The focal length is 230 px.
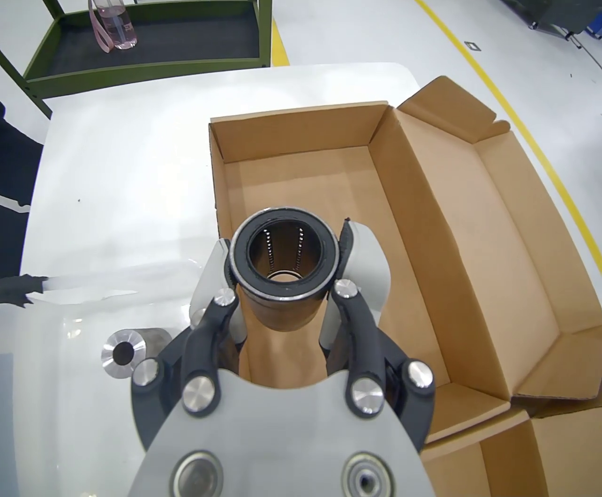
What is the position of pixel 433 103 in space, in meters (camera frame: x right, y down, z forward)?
(0.159, -0.175, 0.258)

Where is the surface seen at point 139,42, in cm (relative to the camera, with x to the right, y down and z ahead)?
(-49.7, -63.4, 59.8)

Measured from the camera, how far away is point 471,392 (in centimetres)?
20.3

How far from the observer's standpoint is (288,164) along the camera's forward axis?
0.959 feet

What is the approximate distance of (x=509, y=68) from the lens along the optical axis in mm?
1475

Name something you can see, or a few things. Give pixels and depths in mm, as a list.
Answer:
- black sleeve (282,301): 95 mm

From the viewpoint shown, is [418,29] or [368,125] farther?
[418,29]

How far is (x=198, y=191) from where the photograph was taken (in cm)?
27.6

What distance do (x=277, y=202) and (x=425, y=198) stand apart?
0.543 ft

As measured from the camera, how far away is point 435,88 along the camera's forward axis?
23.9 cm

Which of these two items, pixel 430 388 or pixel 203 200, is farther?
pixel 203 200

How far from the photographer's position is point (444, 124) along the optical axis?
0.29 m

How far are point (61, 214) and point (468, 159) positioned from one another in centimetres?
55.1

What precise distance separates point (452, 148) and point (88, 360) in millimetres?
493

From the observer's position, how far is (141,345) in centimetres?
17.8

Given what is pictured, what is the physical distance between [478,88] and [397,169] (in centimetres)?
175.4

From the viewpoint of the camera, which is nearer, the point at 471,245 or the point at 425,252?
the point at 471,245

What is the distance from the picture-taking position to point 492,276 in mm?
218
